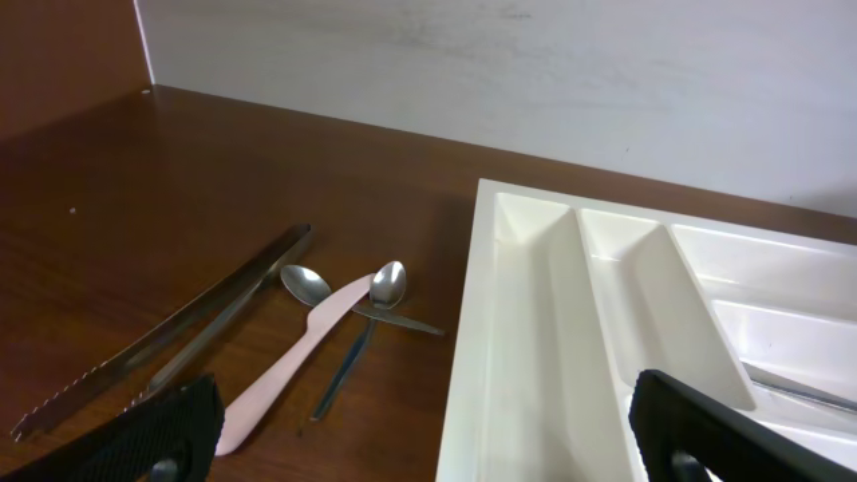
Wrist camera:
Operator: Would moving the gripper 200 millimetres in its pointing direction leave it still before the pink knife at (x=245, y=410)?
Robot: No
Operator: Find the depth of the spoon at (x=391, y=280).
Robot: 330 millimetres.
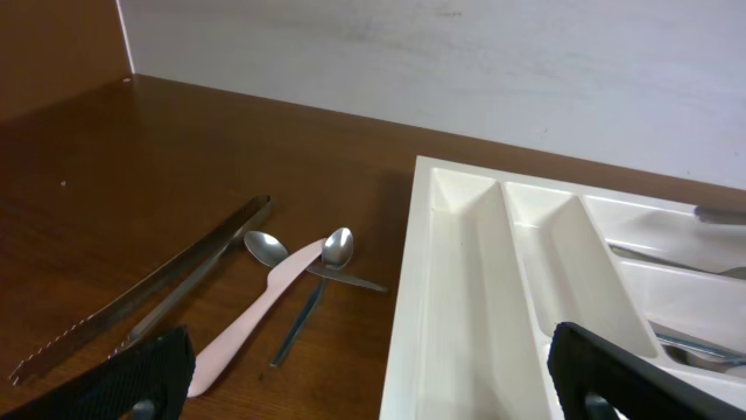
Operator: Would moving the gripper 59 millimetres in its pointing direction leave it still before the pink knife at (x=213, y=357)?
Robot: Yes
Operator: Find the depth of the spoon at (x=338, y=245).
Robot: 331 millimetres.
